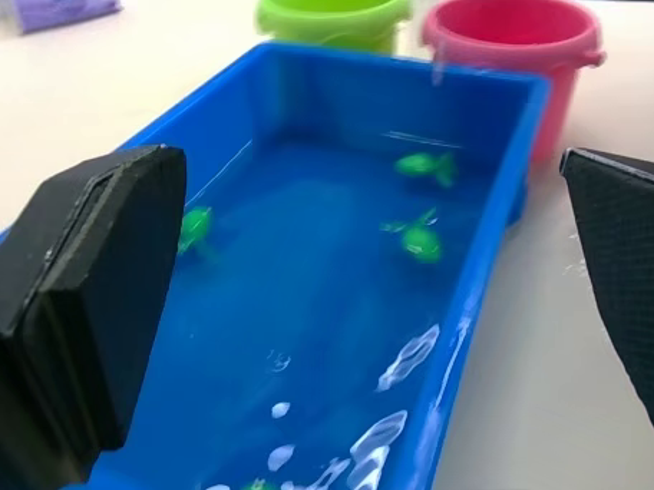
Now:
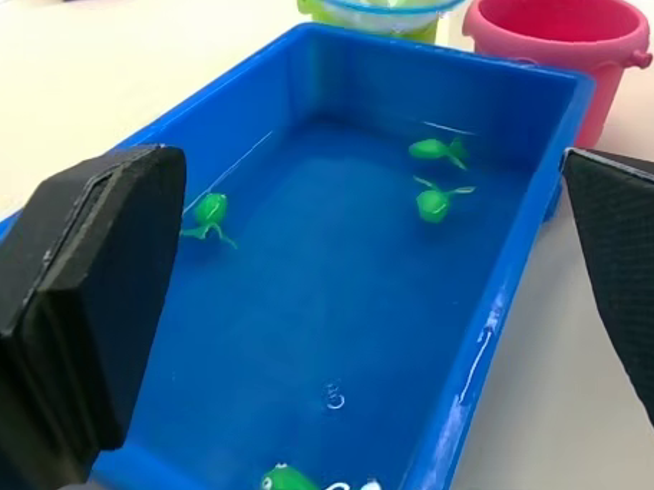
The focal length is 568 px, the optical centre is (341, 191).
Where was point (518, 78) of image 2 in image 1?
[477, 83]
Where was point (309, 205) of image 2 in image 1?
[280, 222]
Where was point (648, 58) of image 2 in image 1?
[602, 56]
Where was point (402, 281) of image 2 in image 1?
[377, 290]
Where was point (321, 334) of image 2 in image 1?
[300, 349]
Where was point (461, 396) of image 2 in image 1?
[436, 401]
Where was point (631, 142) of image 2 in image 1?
[591, 139]
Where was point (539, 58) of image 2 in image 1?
[496, 62]
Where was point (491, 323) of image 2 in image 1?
[462, 326]
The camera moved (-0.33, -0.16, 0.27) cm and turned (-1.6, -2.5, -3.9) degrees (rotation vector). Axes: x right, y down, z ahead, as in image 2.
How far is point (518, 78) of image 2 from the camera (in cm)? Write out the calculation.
In image 1: (477, 83)
Lens distortion: small
Corrected for the turn = (477, 83) rotated by (1.6, 2.5, 3.9) degrees = (512, 76)
Disparity in x = 512 − 518 = -6 px, too small to triangulate
Estimated depth ≈ 32.6 cm
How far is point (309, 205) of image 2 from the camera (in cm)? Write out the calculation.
In image 1: (280, 222)
Lens distortion: small
Corrected for the turn = (280, 222) rotated by (1.6, 2.5, 3.9) degrees = (304, 203)
Disparity in x = 304 − 309 = -5 px, too small to triangulate
Estimated depth ≈ 33.7 cm
